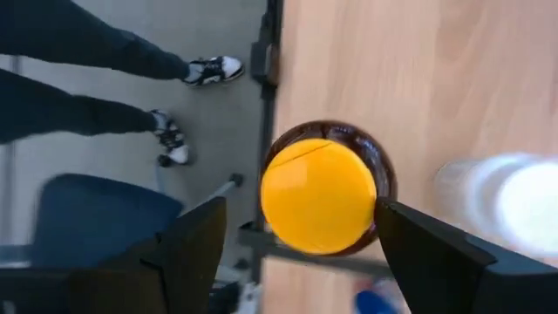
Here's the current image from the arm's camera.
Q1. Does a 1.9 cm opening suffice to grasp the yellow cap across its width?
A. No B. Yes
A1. A

